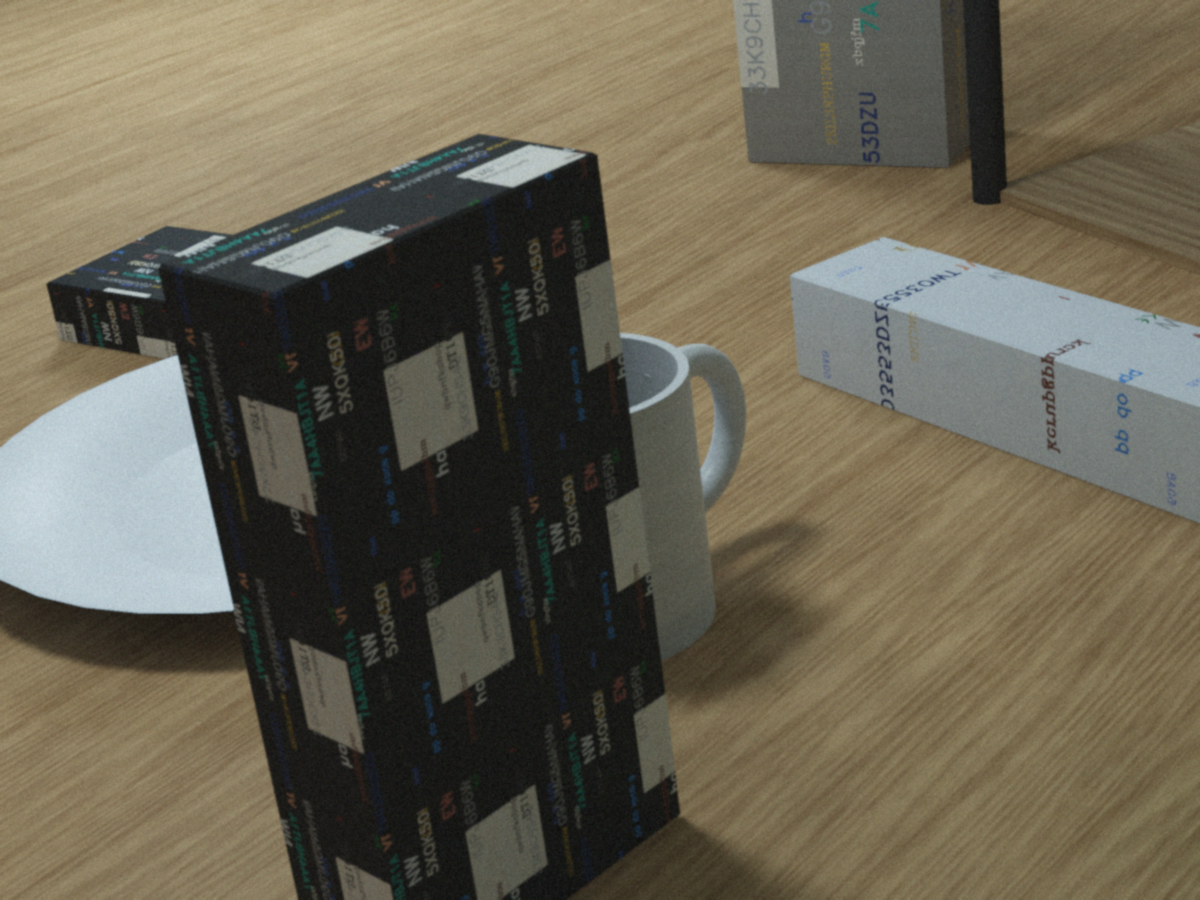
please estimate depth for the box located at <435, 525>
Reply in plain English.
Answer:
It's roughly 45.8 cm from the lens.
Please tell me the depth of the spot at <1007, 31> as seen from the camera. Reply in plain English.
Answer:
About 117.2 cm from the camera.
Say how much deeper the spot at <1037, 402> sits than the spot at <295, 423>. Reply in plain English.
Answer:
Close to 26.3 cm.
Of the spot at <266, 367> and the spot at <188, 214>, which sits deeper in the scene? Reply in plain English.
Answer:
The spot at <188, 214> is further.
